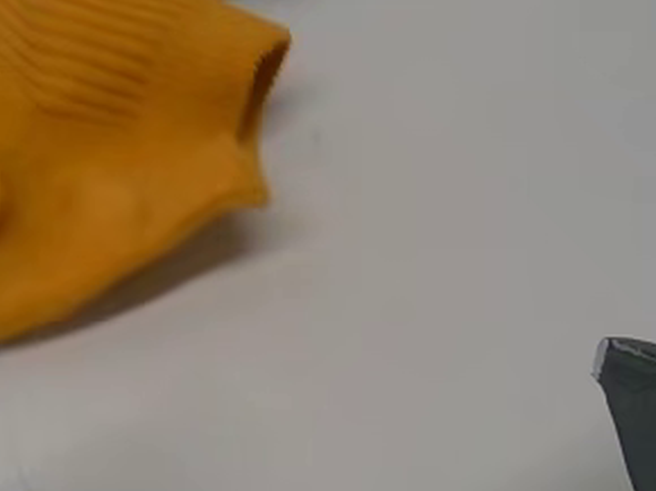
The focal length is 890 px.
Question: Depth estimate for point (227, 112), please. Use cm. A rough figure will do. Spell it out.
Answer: eighteen centimetres

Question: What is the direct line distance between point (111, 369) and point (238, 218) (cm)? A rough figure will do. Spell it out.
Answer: four centimetres

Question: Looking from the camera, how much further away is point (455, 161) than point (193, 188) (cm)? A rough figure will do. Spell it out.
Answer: three centimetres

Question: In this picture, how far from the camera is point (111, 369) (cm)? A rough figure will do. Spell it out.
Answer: fourteen centimetres

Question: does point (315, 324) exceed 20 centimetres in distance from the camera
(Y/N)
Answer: N

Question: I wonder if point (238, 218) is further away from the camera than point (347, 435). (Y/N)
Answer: Y

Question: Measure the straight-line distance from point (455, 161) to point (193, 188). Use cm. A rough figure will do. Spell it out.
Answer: six centimetres

